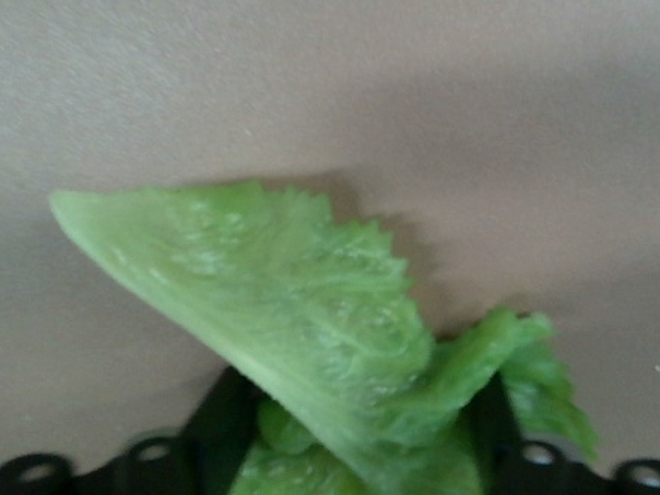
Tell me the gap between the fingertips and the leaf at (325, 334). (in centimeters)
5

